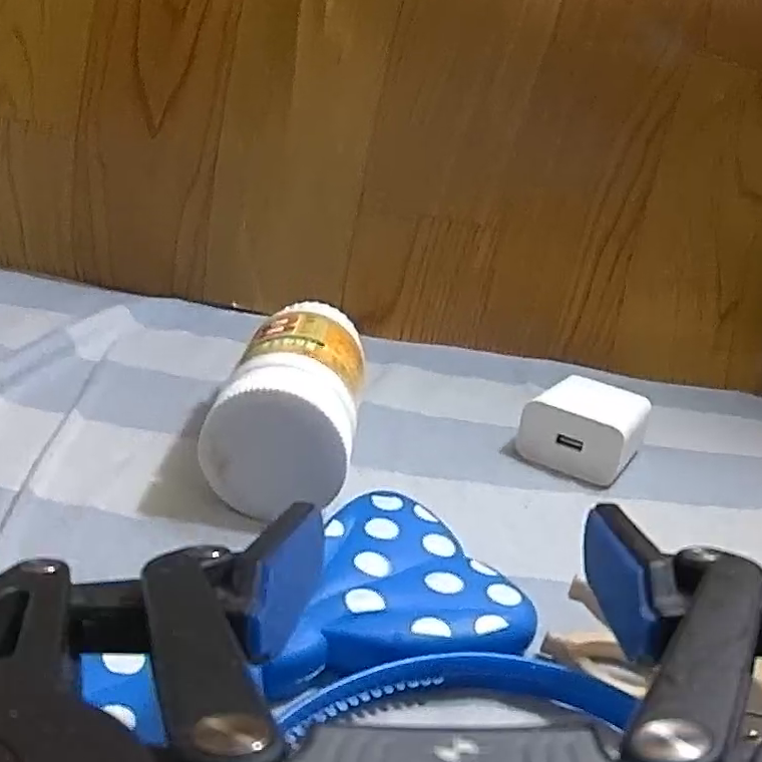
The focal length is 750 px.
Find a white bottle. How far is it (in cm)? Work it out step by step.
Location: (284, 422)
Edge pixels: (226, 380), (353, 443)
Size in pixels = √((353 - 226)² + (443 - 380)²) = 142 px
Physical size ≈ 4.6 cm
Distance = focal length · physical size / size in pixels = 750 · 4.6 / 142 = 24.3 cm
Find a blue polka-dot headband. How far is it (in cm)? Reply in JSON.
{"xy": [409, 593], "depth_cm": 19.8}
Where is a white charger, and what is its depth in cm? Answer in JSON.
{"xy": [585, 442], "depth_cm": 31.2}
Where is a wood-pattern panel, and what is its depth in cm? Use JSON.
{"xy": [369, 1], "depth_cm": 38.0}
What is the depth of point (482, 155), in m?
0.428
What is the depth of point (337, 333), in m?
0.292
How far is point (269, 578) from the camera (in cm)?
10.1
